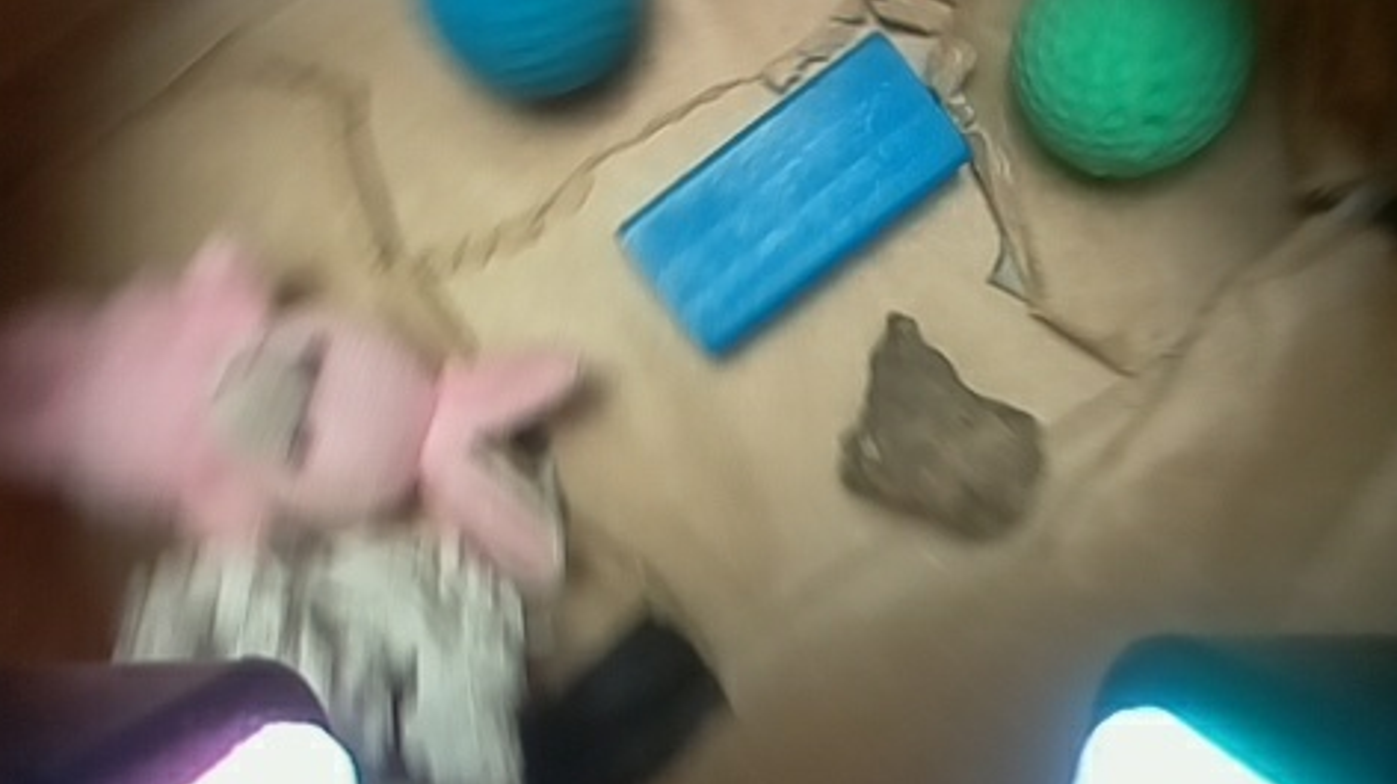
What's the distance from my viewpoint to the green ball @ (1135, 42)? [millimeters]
around 158 mm
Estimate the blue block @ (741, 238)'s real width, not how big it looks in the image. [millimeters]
around 30 mm
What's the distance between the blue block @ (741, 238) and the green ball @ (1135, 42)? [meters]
around 0.074 m
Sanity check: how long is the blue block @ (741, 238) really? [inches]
around 2.4 in
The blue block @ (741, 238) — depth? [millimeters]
around 179 mm
